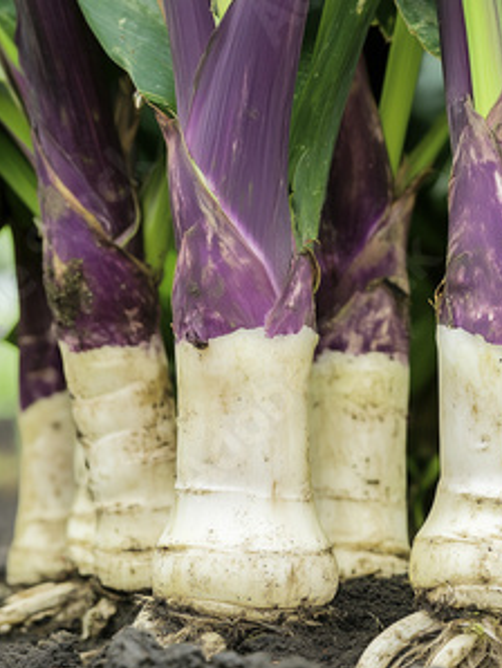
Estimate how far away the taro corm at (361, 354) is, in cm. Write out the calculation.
Endpoints: (361, 64), (355, 579)
Physical size ≈ 16.2 cm
Apparent size = √((361 - 355)² + (579 - 64)²) = 515 px
Focal length ≈ 3120 px
Depth = focal length · physical size / apparent size = 3120 · 16.2 / 515 = 98.1 cm
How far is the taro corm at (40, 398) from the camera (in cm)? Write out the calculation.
Endpoints: (30, 217), (26, 586)
Physical size ≈ 12.6 cm
Apparent size = √((30 - 26)² + (586 - 217)²) = 369 px
Depth = focal length · physical size / apparent size = 3120 · 12.6 / 369 = 106.5 cm
